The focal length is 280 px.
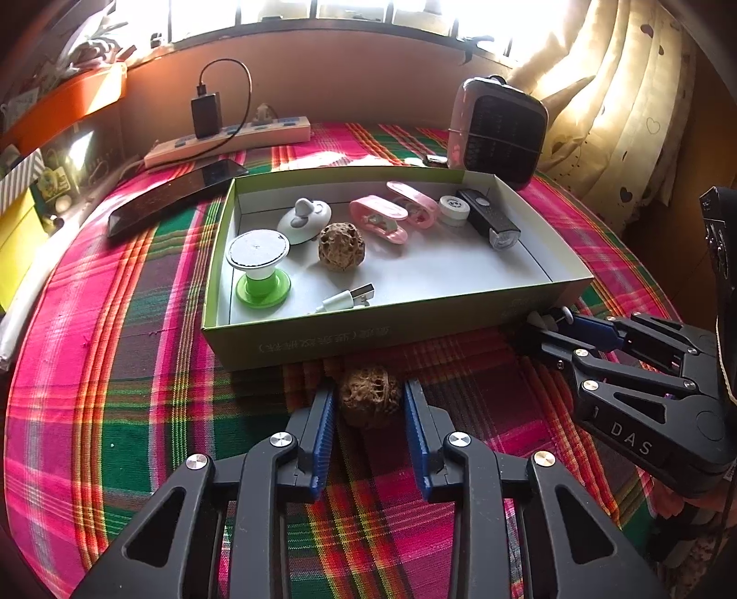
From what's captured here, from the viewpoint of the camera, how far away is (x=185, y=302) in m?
0.15

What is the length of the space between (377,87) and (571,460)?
1.987 ft

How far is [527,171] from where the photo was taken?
0.899 ft

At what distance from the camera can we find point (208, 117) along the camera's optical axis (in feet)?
0.93

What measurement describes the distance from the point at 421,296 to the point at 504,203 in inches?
6.00

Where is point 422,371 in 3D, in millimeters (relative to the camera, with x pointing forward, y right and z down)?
(141, 28, 30)

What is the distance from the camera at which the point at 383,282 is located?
0.577ft

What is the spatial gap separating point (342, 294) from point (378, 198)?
0.322 ft

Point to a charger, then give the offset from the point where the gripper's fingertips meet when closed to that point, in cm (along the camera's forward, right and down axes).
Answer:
[206, 115], offset (14.7, -22.8, -31.3)

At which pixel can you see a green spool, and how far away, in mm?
[260, 272], 138 mm

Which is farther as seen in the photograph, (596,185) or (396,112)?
(596,185)

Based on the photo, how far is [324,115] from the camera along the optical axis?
0.44m

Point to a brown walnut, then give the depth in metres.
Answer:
(369, 401), 0.104 metres

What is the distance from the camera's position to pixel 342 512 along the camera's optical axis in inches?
3.76

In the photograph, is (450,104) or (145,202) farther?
(450,104)

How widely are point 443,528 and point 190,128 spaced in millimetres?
652

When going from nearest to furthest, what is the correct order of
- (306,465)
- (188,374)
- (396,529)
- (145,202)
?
(306,465) < (396,529) < (188,374) < (145,202)

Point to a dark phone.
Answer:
(175, 194)

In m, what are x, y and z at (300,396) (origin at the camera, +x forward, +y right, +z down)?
(0.127, -0.032, 0.039)

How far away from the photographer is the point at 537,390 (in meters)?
0.14

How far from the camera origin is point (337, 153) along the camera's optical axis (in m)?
0.31
